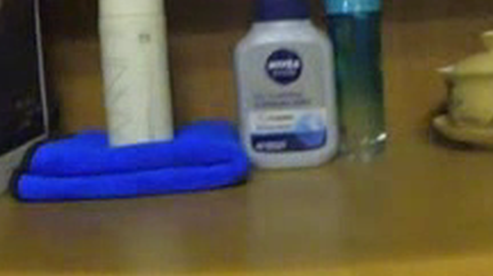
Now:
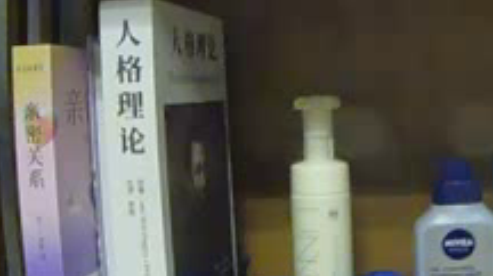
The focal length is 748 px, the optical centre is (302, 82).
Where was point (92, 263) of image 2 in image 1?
out of view
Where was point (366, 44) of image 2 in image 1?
out of view
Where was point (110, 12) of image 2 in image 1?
out of view
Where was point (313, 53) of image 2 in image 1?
out of view
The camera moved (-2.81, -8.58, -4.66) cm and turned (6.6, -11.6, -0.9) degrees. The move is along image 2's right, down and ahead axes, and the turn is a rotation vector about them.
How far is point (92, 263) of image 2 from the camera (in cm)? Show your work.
In image 1: out of view, so can't triangulate
Estimated depth ≈ 48.7 cm
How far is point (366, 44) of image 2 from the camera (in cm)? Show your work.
In image 1: out of view, so can't triangulate
Estimated depth ≈ 64.8 cm
